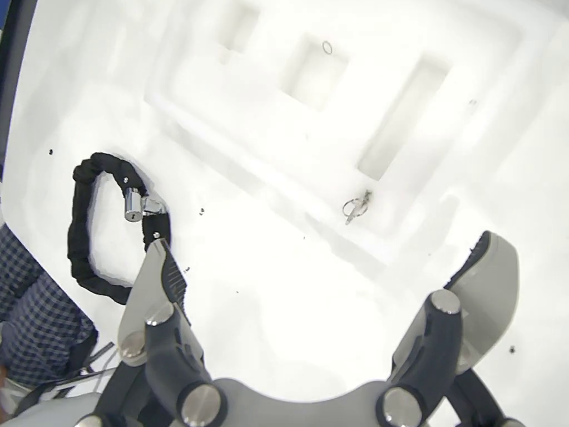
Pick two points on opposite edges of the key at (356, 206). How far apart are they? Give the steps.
Actual size ≈ 2.8 cm
Edge pixels: (344, 215), (371, 197)
Size in pixels = √((371 − 344)² + (215 − 197)²) = 32 px
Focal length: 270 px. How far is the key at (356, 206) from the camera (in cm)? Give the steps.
Distance = focal length × actual size ÷ size in pixels = 270 × 2.8 ÷ 32 = 23.6 cm
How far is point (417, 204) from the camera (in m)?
0.21
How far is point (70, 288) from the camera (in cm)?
43.6
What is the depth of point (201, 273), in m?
0.34
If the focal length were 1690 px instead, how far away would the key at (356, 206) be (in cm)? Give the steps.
Distance = focal length × actual size ÷ size in pixels = 1690 × 2.8 ÷ 32 = 147.9 cm
